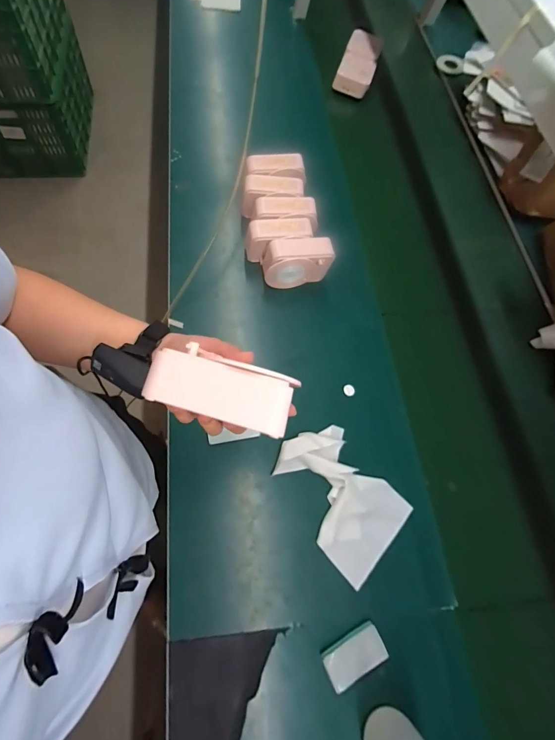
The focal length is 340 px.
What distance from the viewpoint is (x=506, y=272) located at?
91.0 centimetres

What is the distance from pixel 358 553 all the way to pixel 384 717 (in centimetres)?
17.6

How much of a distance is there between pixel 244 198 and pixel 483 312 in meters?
0.686

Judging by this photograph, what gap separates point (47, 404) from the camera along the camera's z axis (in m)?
0.219

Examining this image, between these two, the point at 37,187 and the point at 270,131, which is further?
the point at 37,187

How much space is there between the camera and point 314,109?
0.910m

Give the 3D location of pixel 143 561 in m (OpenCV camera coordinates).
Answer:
(-0.127, 0.165, 0.335)

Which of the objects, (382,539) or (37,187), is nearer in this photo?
(382,539)

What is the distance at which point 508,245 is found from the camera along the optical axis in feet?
3.003

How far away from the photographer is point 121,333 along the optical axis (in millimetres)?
368

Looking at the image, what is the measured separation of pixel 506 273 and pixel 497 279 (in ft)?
0.082

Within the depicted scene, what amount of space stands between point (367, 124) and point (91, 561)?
1.117m

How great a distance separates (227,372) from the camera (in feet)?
0.958

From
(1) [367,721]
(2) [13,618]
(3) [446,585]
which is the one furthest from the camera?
(3) [446,585]

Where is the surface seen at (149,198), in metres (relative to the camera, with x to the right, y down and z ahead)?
(-0.649, -0.873, 1.497)

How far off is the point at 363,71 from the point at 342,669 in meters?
1.243

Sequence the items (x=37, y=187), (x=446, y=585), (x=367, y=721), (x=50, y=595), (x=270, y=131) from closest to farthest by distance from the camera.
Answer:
(x=50, y=595)
(x=367, y=721)
(x=446, y=585)
(x=270, y=131)
(x=37, y=187)

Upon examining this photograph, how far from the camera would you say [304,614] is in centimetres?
60.1

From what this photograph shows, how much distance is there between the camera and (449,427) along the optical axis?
2.368 ft

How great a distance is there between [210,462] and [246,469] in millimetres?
64

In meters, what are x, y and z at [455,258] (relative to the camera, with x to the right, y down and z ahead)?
(0.522, -0.357, 1.057)

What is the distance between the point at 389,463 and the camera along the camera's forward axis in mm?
683
